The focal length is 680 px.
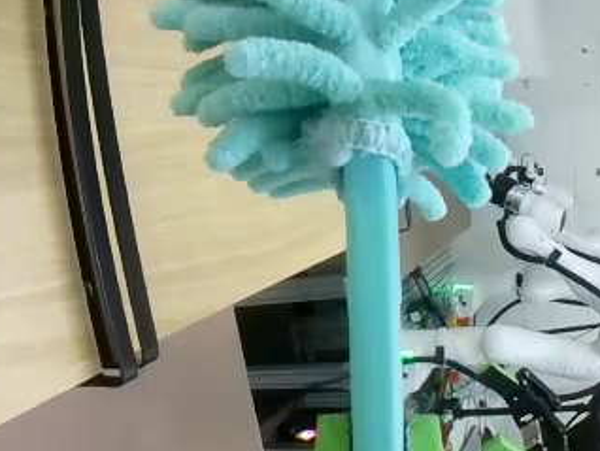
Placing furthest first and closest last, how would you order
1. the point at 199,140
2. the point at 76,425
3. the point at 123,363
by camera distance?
the point at 76,425 > the point at 199,140 > the point at 123,363

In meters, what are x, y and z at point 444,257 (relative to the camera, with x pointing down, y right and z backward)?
(0.126, 0.587, -2.735)

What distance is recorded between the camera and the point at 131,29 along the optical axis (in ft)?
1.058

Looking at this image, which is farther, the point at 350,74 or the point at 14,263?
the point at 14,263

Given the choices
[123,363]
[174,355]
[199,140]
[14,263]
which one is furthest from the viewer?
[174,355]

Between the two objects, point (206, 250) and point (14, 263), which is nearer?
point (14, 263)

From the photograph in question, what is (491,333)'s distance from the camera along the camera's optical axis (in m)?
1.849

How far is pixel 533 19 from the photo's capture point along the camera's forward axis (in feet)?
7.083

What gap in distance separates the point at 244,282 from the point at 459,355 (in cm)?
165.6

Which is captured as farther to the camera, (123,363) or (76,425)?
(76,425)

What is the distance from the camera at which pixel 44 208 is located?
27.1 cm

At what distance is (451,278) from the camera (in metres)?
2.961

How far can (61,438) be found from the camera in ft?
2.222

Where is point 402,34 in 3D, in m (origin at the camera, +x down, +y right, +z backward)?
(-0.038, 0.020, -0.131)

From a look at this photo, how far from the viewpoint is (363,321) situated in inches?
4.96

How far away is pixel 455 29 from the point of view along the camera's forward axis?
0.139 m

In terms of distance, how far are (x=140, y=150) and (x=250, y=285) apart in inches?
4.70

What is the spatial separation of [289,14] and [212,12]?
0.018m

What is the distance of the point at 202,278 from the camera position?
0.362 metres

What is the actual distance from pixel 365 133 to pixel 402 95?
0.010 metres

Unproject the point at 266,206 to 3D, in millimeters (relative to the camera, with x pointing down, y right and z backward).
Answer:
(-12, -21, -433)

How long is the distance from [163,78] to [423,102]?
0.243 metres

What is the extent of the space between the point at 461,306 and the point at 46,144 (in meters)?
2.403
